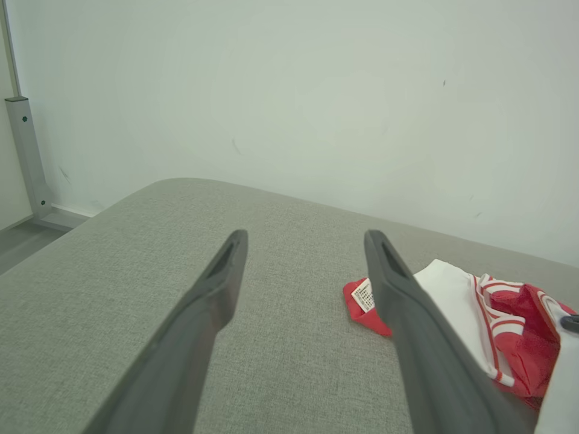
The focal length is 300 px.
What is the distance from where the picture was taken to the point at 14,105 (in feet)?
2.04

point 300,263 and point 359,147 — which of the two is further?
point 359,147

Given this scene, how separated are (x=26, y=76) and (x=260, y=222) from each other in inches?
27.67

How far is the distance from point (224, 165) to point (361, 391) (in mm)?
556

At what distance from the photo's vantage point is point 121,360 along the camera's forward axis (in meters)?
0.22

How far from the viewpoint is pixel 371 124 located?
577 mm

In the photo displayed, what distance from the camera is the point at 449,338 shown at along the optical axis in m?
0.06

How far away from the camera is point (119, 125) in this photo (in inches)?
26.49

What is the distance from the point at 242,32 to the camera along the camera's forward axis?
1.796 feet

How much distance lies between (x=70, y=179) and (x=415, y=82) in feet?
2.79

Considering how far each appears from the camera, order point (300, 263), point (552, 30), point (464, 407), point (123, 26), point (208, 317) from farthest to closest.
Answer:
point (123, 26) > point (552, 30) > point (300, 263) > point (208, 317) > point (464, 407)

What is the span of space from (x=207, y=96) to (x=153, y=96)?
12.2cm

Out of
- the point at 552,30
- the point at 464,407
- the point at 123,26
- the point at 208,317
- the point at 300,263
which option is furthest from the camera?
the point at 123,26

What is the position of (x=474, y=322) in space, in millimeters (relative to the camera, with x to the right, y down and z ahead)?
(173, 99, 267)

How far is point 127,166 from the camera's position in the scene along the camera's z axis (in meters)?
0.72

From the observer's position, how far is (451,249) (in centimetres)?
42.6

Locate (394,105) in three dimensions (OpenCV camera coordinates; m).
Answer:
(0.204, -0.217, 0.555)

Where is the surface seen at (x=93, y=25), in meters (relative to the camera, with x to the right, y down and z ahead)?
(-0.403, -0.393, 0.585)

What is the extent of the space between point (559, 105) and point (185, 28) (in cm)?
72.4

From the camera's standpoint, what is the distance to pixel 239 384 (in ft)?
0.70

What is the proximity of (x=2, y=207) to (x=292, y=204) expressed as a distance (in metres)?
0.69

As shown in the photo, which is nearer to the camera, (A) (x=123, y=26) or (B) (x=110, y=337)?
(B) (x=110, y=337)

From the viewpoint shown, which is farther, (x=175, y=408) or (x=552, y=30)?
(x=552, y=30)
